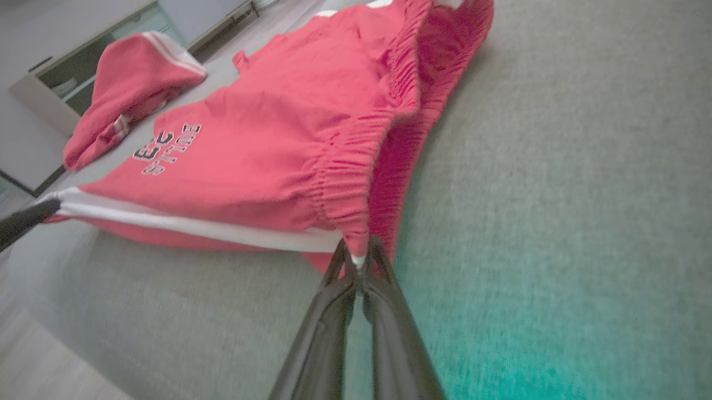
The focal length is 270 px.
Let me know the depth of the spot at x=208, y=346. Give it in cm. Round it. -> 14 centimeters
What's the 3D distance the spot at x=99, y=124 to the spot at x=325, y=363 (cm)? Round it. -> 47 centimeters
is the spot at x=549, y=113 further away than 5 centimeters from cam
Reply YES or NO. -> YES
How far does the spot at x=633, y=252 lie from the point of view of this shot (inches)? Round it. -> 3 inches
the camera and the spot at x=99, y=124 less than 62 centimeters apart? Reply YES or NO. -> YES
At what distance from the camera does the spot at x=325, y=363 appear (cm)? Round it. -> 6 centimeters
